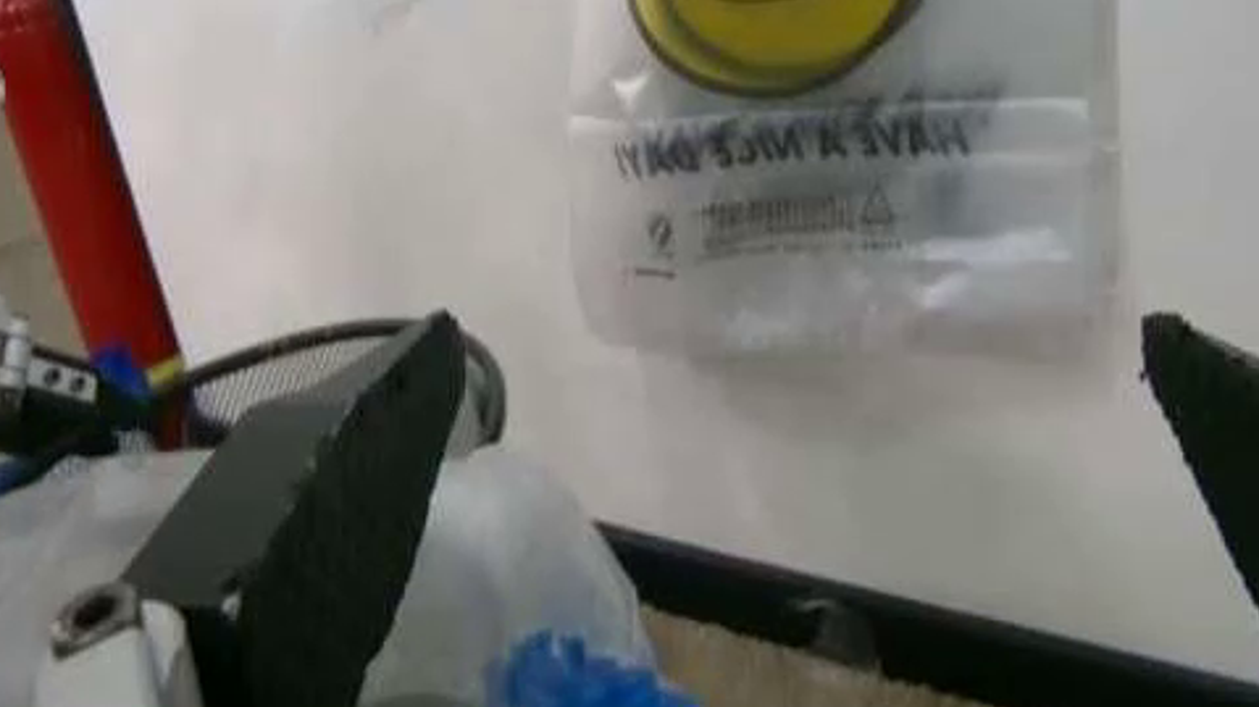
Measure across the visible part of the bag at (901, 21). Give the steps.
Actual span: about 29.5 cm
Opposite edges: (576, 24), (1112, 20)
Span in the image = sqrt((1112 - 576)^2 + (24 - 20)^2) = 536 px
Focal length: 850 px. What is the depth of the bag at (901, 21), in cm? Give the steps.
Depth = focal length * actual span / span in the image = 850 * 29.5 / 536 = 46.8 cm
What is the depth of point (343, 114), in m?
0.692
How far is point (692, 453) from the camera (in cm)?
63.6
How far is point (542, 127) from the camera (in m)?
0.597
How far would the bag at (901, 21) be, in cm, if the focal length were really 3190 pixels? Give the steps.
Depth = focal length * actual span / span in the image = 3190 * 29.5 / 536 = 175.6 cm
